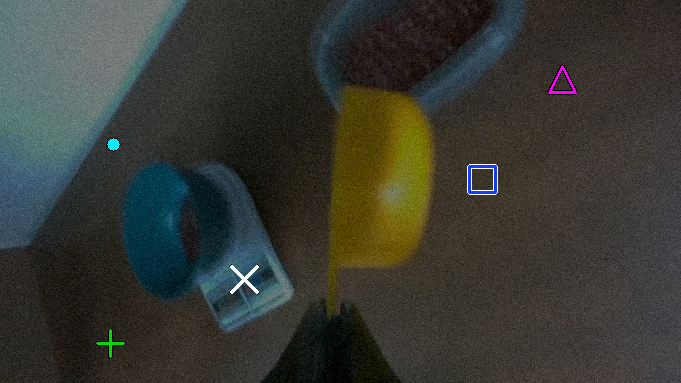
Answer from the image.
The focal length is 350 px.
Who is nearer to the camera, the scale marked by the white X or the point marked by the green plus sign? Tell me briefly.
Pretty sure it's the scale marked by the white X.
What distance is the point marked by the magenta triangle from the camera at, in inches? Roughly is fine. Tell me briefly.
Estimated at 11 inches.
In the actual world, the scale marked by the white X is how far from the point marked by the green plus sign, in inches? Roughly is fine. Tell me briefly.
approx 19 inches
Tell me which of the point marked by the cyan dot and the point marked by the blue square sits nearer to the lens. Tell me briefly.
Should be the point marked by the blue square.
